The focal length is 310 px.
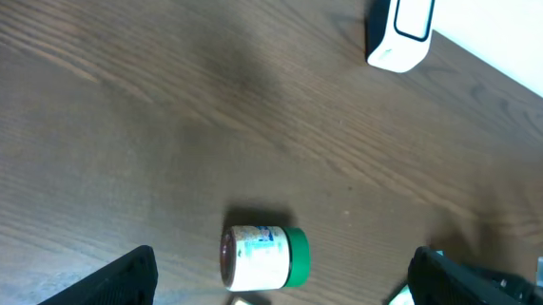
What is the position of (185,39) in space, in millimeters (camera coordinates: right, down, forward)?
(-109, -144, 397)

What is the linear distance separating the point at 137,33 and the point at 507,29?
636mm

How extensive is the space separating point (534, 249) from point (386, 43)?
50.9 centimetres

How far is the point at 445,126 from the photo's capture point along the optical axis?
1.816 feet

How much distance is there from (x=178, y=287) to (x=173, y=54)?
274 millimetres

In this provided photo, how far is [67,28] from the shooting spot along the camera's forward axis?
13.68 inches

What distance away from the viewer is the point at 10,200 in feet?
0.978

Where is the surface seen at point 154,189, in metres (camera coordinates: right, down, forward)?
(-0.130, 0.041, 0.348)

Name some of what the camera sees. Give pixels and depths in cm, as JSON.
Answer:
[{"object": "jar", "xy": [263, 258], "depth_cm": 31.0}]

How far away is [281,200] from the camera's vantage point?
403 millimetres

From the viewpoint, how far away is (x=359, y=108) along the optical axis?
0.485m

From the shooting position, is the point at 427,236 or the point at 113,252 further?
the point at 427,236

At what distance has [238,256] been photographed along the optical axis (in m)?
0.303

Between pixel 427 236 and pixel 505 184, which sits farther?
pixel 505 184

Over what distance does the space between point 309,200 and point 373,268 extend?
0.139 m

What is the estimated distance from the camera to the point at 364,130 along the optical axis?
0.479 metres

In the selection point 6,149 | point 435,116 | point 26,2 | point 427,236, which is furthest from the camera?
point 435,116

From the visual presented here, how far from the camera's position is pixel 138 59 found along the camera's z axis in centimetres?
36.9
